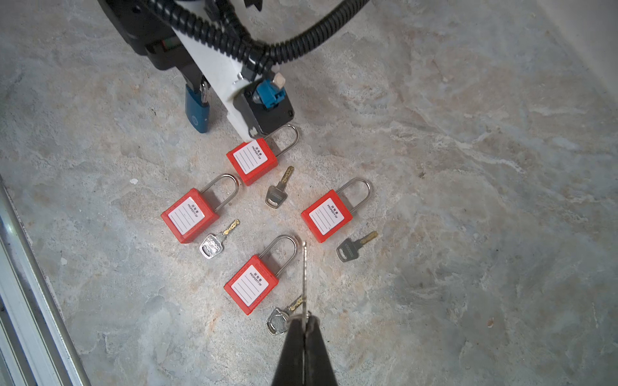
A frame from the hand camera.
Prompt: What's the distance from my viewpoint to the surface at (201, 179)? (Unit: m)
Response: 0.263

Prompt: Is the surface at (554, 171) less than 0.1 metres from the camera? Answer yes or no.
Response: no

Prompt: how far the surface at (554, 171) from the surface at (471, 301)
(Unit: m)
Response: 0.195

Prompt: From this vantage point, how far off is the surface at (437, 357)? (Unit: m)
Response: 0.245

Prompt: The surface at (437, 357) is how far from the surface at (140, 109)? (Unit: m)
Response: 0.450

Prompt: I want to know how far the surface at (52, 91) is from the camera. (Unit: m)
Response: 0.272

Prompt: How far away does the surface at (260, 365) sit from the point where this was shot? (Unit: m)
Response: 0.238

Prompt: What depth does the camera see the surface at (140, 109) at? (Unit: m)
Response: 0.272

